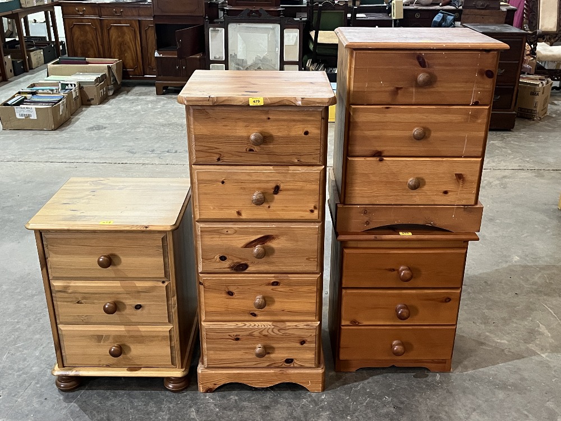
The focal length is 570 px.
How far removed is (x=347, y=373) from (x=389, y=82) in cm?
116

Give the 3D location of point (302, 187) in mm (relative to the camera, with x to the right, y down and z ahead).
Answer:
(71, -74, 1850)

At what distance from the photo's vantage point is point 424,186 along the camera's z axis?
199 centimetres

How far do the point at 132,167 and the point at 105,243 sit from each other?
252cm

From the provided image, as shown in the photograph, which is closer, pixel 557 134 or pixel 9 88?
pixel 557 134

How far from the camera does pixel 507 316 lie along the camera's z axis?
2656mm

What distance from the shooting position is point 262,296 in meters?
2.02

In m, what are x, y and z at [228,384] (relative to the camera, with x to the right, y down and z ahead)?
(-0.20, 0.68, 2.22)

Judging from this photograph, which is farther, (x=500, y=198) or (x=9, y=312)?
(x=500, y=198)

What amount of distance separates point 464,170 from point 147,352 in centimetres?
134

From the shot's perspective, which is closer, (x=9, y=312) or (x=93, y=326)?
(x=93, y=326)

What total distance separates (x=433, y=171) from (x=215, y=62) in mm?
4540

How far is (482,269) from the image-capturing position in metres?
3.05

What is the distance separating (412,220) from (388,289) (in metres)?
0.29

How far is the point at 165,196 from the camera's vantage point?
2184 mm

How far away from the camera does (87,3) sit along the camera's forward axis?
21.9ft

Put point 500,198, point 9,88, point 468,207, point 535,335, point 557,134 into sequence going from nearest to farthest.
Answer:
point 468,207 → point 535,335 → point 500,198 → point 557,134 → point 9,88

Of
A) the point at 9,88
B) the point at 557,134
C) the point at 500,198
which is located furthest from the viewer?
the point at 9,88

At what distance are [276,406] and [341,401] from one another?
25 centimetres

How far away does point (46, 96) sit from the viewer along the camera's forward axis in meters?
5.43

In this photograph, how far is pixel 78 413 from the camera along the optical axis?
2.06 meters

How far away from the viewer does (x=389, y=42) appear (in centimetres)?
180

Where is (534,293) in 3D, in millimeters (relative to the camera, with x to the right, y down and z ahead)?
(1277, 418, 2840)
